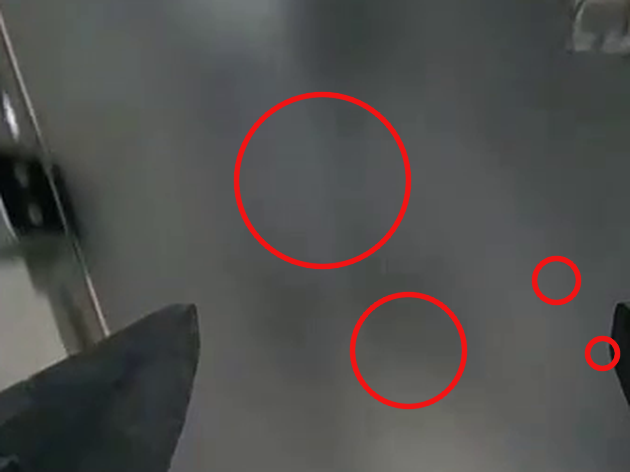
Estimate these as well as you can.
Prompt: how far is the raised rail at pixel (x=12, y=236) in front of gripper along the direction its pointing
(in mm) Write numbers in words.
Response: One hundred thirty-six millimetres.

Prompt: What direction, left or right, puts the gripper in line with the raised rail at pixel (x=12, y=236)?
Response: Left.

